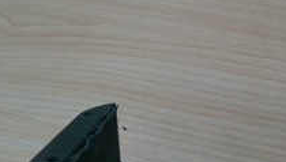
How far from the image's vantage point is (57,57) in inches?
8.36

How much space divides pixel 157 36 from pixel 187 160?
0.330 ft

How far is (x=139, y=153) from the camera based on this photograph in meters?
0.146

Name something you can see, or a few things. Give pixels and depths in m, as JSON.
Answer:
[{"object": "table", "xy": [217, 27], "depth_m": 0.206}]

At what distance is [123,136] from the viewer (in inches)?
6.13

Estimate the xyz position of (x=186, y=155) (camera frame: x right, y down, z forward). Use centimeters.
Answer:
(2.1, 3.6, 14.0)

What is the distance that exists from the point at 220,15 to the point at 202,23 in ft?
0.053

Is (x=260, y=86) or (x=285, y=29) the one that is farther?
(x=285, y=29)

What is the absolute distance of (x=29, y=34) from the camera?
9.40 inches

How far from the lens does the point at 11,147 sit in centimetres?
16.5

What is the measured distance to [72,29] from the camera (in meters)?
0.234

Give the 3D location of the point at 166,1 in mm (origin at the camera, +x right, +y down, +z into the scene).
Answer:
(20, -62, 240)

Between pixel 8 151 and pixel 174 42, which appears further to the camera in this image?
pixel 174 42

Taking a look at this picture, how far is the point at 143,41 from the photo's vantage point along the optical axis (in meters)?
0.209

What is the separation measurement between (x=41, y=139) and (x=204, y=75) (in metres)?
0.096

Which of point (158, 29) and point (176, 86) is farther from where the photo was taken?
point (158, 29)

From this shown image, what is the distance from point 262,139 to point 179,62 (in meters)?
0.074

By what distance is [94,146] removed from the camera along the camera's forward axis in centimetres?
8.3
